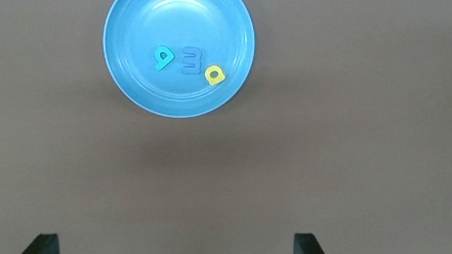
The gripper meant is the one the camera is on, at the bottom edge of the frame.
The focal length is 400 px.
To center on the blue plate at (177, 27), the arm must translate left.
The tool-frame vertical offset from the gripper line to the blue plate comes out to 0.117 meters up.
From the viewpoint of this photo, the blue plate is 0.532 meters away.
